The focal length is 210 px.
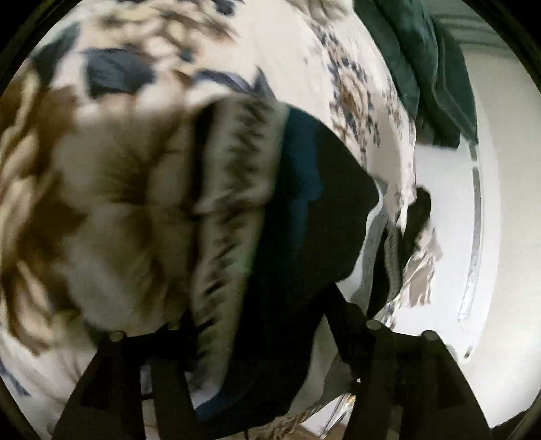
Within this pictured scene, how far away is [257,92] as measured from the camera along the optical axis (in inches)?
5.29

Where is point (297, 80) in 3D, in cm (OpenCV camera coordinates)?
(2.5, -14.5, 16.5)

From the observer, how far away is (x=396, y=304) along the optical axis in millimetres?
544

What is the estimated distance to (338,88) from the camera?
0.729 feet

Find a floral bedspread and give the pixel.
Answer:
(135, 68)

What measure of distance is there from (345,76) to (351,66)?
4.9cm

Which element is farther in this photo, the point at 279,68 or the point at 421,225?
the point at 421,225

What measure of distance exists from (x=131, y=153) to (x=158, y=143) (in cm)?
1.6

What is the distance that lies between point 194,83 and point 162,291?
0.126 meters

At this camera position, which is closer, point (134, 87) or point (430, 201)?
point (134, 87)

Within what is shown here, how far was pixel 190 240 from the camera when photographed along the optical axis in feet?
0.374

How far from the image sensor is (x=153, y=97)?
83 millimetres

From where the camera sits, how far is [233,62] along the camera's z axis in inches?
4.51

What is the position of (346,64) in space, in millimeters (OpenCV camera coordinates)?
(117, -254, 234)

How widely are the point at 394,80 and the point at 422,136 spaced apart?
0.341m

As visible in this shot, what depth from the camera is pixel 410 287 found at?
63.8 centimetres

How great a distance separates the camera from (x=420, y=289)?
606 mm

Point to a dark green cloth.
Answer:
(422, 68)

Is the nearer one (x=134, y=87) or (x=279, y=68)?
(x=134, y=87)

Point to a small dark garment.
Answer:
(304,210)
